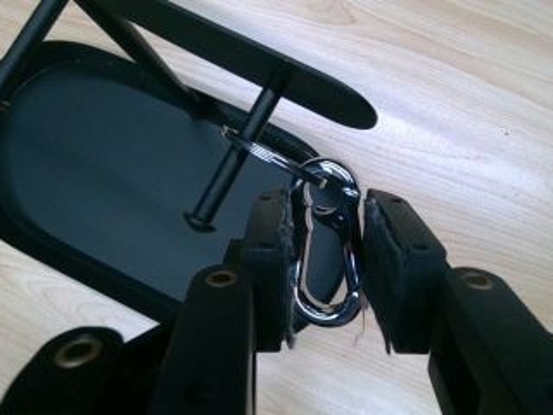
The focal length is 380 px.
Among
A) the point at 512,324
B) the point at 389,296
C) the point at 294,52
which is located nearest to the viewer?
the point at 512,324

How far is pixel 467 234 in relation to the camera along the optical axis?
0.27 metres

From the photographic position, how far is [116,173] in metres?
0.30

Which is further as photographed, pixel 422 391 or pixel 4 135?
pixel 4 135

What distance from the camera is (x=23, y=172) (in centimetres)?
30.4

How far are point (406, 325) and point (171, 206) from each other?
0.24 metres

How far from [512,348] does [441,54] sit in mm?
275

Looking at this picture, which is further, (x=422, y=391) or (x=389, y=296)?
(x=422, y=391)

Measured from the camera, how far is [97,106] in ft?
0.98

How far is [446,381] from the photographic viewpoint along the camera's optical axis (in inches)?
2.66

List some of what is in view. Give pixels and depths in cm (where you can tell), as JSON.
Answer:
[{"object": "peg", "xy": [235, 156]}, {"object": "carabiner", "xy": [325, 270], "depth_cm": 27.2}]

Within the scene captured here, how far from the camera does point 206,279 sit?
0.07 meters

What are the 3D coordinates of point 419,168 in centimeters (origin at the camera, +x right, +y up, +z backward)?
(10.6, 2.9, -27.2)

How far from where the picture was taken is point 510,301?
0.213 ft

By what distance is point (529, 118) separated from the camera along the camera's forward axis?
0.27 meters

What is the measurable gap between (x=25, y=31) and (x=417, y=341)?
0.410 feet

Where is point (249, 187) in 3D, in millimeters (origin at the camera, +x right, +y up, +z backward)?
(-20, 15, -283)

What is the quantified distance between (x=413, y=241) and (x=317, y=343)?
216 millimetres
